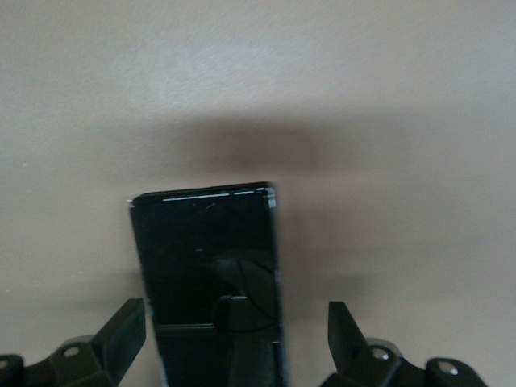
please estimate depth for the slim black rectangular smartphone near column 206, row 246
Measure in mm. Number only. 158
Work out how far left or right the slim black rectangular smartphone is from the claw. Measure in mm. 16 left
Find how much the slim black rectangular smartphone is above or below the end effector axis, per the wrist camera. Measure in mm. 34 up
